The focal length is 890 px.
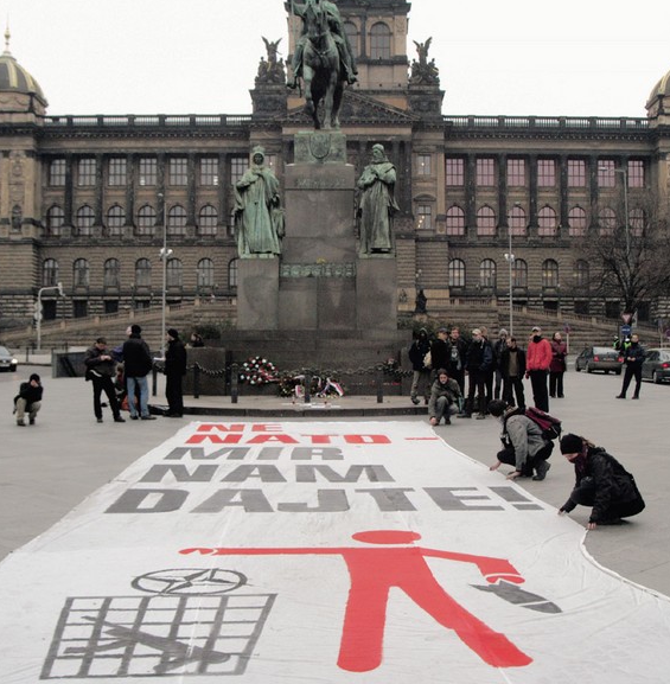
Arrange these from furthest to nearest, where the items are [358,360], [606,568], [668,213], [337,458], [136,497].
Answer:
1. [668,213]
2. [358,360]
3. [337,458]
4. [136,497]
5. [606,568]

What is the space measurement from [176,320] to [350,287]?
47.8 m

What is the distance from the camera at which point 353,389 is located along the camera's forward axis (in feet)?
69.4

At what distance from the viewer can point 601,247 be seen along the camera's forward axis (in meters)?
61.6

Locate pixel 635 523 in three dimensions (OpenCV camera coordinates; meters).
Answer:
(2.83, 1.71, 8.45)

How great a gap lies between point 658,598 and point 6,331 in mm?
68939

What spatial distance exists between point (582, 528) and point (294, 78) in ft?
55.7

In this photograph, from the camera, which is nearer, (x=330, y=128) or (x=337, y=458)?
(x=337, y=458)

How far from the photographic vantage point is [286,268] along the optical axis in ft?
72.8

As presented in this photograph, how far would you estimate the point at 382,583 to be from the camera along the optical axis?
6.36 metres

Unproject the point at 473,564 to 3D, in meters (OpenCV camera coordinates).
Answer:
(1.07, 1.72, 6.90)

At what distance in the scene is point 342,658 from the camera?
496 centimetres

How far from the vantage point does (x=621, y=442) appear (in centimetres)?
1456

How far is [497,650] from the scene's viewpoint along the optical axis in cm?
510

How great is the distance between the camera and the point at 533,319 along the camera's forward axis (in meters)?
70.7

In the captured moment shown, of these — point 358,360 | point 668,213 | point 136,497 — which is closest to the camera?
point 136,497

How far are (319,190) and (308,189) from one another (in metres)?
0.27

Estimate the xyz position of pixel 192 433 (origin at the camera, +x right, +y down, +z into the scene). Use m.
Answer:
(-2.42, 1.55, 15.16)

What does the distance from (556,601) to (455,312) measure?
6626cm

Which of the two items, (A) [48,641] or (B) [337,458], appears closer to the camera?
(A) [48,641]

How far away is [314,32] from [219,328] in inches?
784

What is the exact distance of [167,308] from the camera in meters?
69.6
